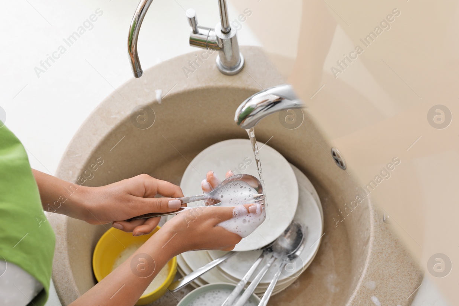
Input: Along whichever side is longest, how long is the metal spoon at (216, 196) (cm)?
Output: Probably 19.5 cm.
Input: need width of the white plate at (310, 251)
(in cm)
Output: Maybe 18.0 cm.
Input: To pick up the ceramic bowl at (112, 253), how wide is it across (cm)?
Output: 12.7 cm
